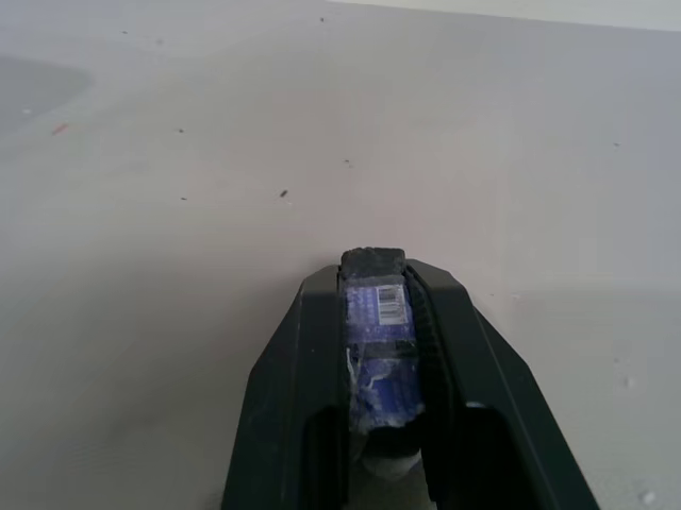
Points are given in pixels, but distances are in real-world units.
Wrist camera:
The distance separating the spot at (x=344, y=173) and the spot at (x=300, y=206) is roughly twenty-three millimetres.
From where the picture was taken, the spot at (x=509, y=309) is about one hundred nine millimetres away.
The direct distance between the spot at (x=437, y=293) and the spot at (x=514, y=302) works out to forty-seven millimetres.
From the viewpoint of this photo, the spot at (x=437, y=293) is seventy-five millimetres away.
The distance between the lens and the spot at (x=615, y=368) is ninety-eight millimetres.
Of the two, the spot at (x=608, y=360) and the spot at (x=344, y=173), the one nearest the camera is the spot at (x=608, y=360).
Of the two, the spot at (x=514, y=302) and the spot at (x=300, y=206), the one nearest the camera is the spot at (x=514, y=302).
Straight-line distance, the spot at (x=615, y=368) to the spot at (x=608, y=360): two millimetres.
